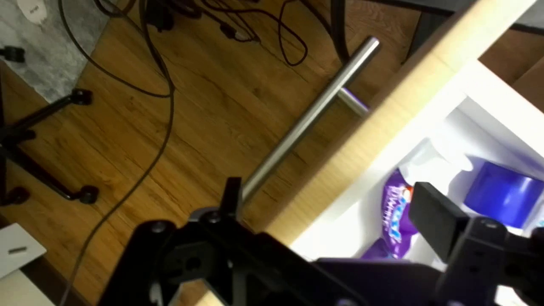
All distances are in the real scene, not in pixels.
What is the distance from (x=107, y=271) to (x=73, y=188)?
1.270 feet

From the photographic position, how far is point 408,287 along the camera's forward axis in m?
0.086

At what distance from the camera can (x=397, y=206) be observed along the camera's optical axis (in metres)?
0.232

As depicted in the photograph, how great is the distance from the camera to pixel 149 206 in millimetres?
1220

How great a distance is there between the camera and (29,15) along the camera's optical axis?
45.50 inches

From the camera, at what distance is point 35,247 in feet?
4.554

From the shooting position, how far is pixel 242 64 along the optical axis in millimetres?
1011

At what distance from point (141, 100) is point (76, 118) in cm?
30.4

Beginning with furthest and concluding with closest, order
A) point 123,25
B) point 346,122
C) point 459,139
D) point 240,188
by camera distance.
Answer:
1. point 123,25
2. point 346,122
3. point 459,139
4. point 240,188

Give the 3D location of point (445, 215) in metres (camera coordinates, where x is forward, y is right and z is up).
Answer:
(0.131, 0.073, -0.026)

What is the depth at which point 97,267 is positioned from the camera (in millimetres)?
1359

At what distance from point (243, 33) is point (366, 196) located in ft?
2.815

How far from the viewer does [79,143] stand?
4.050 ft

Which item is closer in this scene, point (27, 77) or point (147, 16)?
point (147, 16)

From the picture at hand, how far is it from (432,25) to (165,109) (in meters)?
0.868

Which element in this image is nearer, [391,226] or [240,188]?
[240,188]

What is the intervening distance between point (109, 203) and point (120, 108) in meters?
0.394

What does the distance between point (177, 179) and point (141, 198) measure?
0.189 m

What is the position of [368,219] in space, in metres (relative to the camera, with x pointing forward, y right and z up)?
(0.259, 0.080, -0.054)

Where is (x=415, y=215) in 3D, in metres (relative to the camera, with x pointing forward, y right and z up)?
(0.156, 0.072, -0.031)

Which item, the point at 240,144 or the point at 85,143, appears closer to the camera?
the point at 240,144

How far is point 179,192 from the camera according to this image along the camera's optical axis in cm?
117.0

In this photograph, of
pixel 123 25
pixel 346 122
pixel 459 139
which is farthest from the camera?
pixel 123 25
